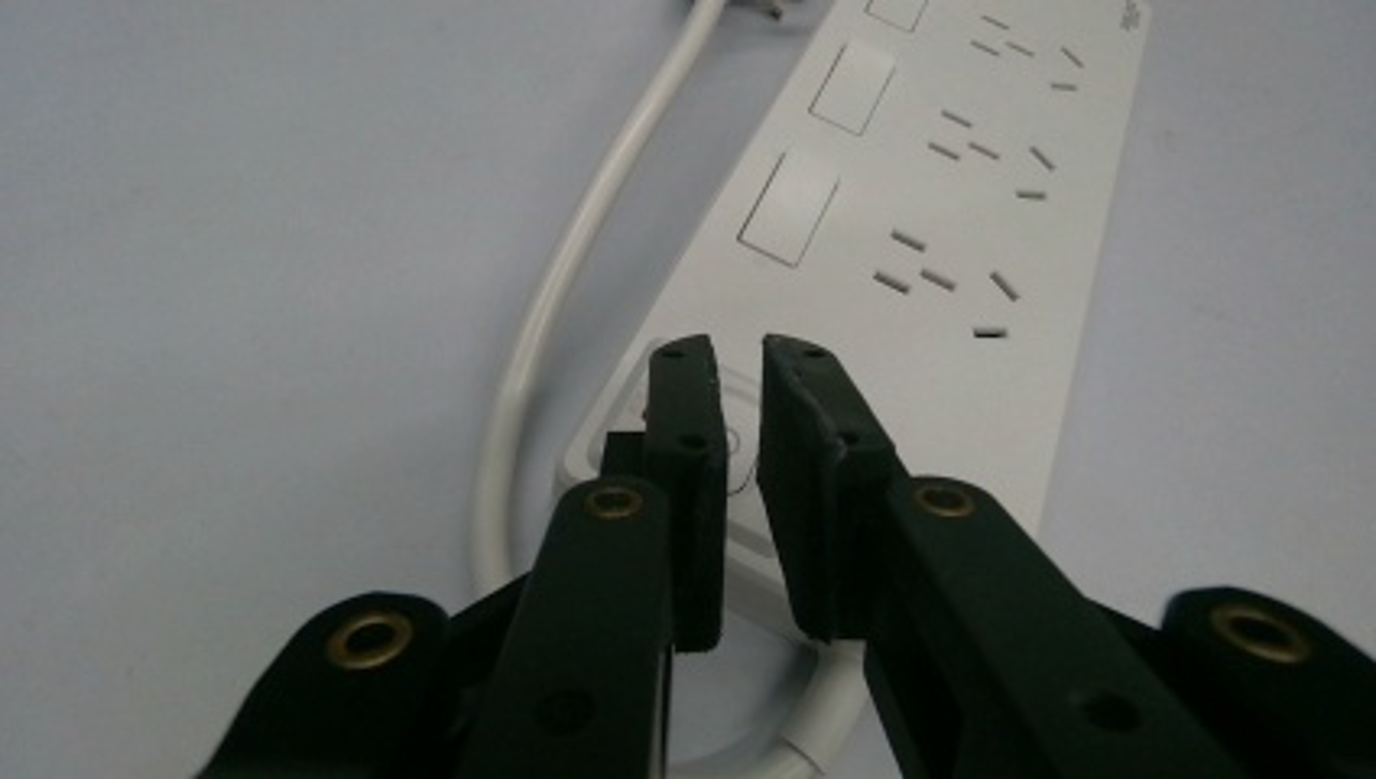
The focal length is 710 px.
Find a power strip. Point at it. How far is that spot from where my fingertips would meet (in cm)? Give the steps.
Where the fingertips would meet: at (751, 402), depth ≈ 11.2 cm
Power strip: at (897, 241), depth ≈ 15.5 cm
Ahead = object depth − fingertip depth = 15.5 − 11.2 = 4.3 cm
Right of the fingertips ≈ 3.6 cm
Down from the fingertips ≈ -3.5 cm
Distance = √(ahead² + right² + down²) = √(4.3² + 3.6² + (-3.5)²) = 6.6 cm
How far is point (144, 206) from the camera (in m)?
0.155
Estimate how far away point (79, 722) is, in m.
0.115
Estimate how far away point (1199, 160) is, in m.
0.221
